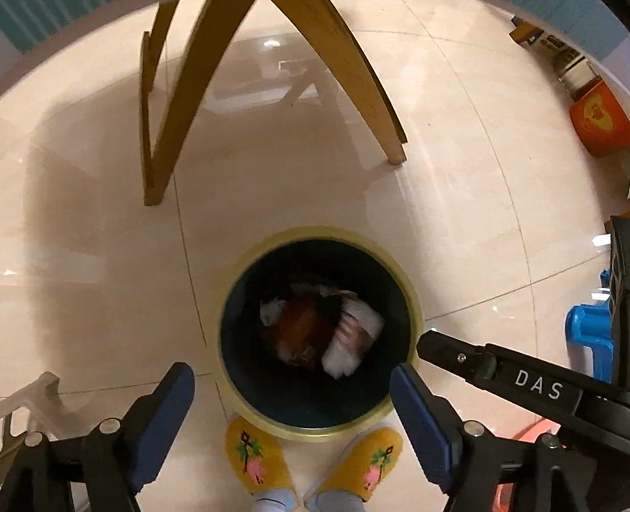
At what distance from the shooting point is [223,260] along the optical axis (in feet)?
1.744

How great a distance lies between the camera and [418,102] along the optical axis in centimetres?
61.1

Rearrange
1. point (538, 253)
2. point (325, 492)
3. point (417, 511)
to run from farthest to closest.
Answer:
point (538, 253), point (417, 511), point (325, 492)

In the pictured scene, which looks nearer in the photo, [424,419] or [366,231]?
[424,419]

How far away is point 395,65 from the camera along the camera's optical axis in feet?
2.032

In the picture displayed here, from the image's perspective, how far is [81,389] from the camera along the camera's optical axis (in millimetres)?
462

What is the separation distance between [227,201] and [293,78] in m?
0.330

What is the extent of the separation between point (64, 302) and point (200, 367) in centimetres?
36.4

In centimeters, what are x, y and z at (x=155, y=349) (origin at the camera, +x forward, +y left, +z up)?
(49.8, 31.1, -17.8)

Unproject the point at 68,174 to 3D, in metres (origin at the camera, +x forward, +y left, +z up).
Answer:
(0.516, 0.589, 0.225)

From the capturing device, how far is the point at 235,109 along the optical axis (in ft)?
1.866

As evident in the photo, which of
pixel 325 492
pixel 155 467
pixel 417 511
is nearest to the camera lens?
pixel 155 467

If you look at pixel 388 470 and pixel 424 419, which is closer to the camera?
pixel 424 419

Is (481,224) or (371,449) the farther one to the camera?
(481,224)

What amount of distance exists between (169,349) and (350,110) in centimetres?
62.6

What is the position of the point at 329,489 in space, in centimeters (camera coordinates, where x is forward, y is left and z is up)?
(45.4, -4.1, -45.9)

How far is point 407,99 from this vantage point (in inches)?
23.93

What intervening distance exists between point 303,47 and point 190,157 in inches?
15.68

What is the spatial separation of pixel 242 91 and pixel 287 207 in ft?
0.985

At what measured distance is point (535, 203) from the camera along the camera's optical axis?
2.054 ft

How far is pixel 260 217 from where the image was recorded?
546 millimetres

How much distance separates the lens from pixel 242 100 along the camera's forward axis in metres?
0.573

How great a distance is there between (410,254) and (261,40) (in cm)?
63.1
